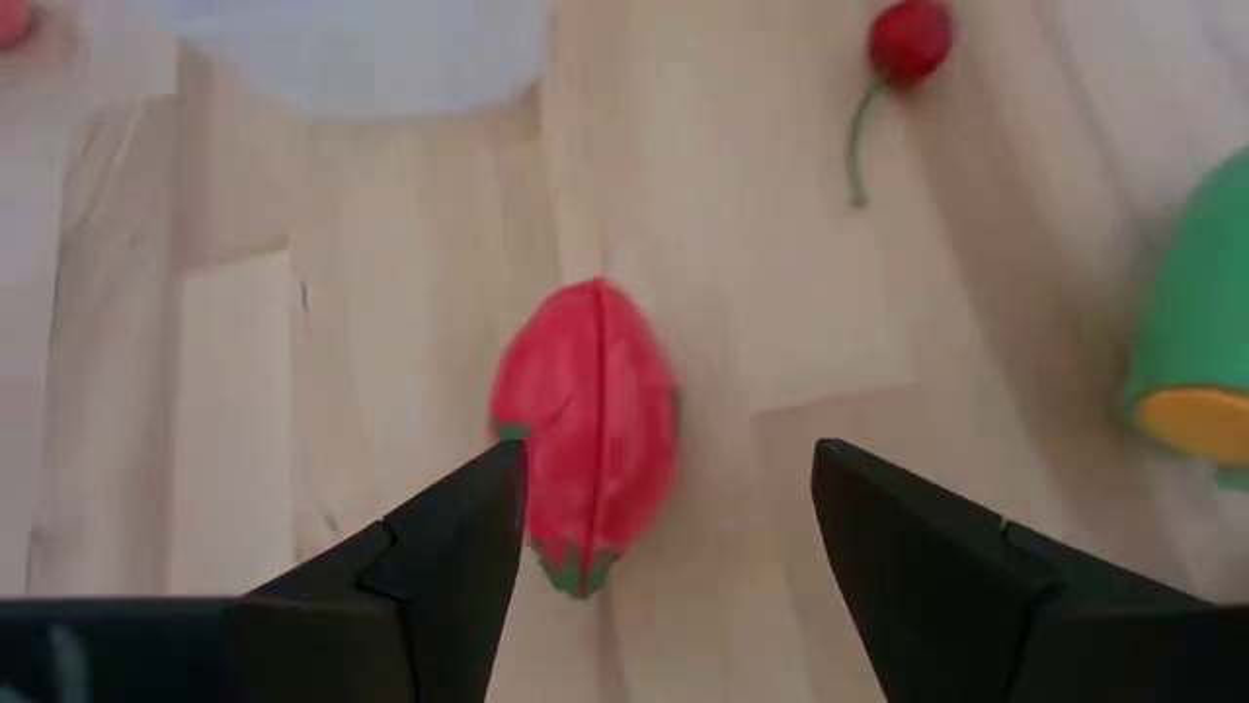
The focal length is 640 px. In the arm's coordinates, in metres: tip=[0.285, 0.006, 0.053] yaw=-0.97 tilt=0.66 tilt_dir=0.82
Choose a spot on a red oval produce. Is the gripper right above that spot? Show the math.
Red oval produce: at (588, 434)
Spot straight below the gripper: (704, 493)
Error right in the image ~ -0.023 m
Error up in the image ~ 0.009 m
Image right, in the arm's axes = (cos(yaw), sin(yaw)) = (cos(-0.97), sin(-0.97)) = (0.565, -0.825)
Image up, in the arm's axes = (-sin(yaw), cos(yaw)) = (0.825, 0.565)
Move = error right * image right + error up * image up = -0.023 * (0.565, -0.825) + 0.009 * (0.825, 0.565) = (-0.006, 0.024) m
New position = tip + move = (0.285, 0.006) + (-0.006, 0.024) = (0.279, 0.030) m
Length of the move = sqrt((-0.006)**2 + 0.024**2) = 0.025 m
Lined up (within 0.02 m)? 0.025 >= 0.02, so no
